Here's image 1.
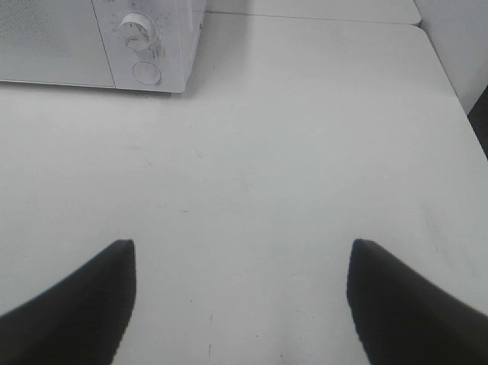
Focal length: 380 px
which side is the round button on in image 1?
left
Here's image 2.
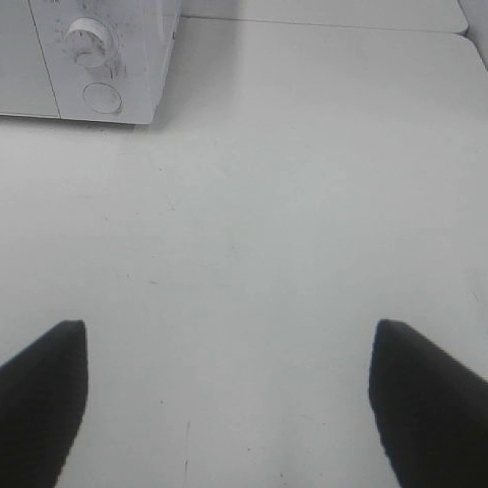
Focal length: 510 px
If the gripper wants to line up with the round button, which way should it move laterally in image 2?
left
